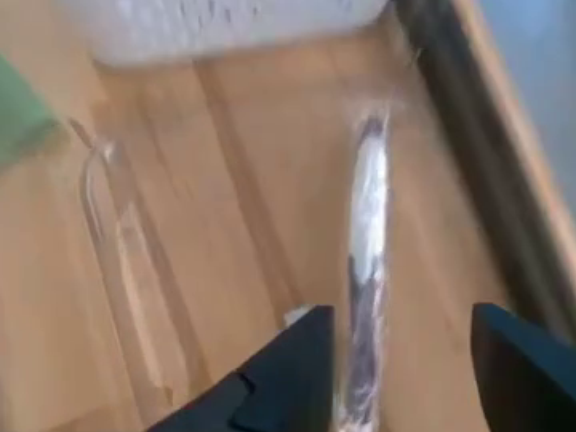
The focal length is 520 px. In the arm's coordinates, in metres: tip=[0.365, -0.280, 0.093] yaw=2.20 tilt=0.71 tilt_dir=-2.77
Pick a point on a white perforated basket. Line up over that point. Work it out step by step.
White perforated basket: pixel (165, 2)
Spot straight below the gripper: (337, 357)
Offset right in the picture: about -0.067 m
Offset up in the picture: about 0.103 m
Picture right, in the arm's axes = (cos(yaw), sin(yaw)) = (cos(2.20), sin(2.20)) = (-0.589, 0.808)
Picture up, in the arm's axes = (-sin(yaw), cos(yaw)) = (-0.808, -0.589)
Move = offset right * picture right + offset up * picture up = -0.067 * (-0.589, 0.808) + 0.103 * (-0.808, -0.589) = (-0.044, -0.115) m
Target = tip + move = (0.365, -0.280) + (-0.044, -0.115) = (0.321, -0.395) m
Distance to move = sqrt((-0.044)^2 + (-0.115)^2) = 0.123 m
Lined up already (within 0.02 m)? 0.123 >= 0.02, so no
